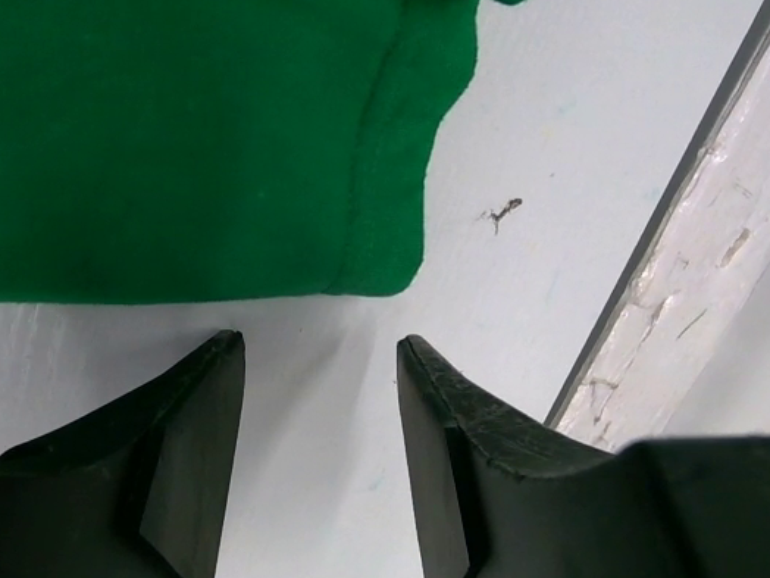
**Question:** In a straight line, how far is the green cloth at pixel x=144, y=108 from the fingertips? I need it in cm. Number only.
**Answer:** 7.0

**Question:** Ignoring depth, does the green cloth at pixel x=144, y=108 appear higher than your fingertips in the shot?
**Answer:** yes

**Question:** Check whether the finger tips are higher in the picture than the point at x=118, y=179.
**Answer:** no

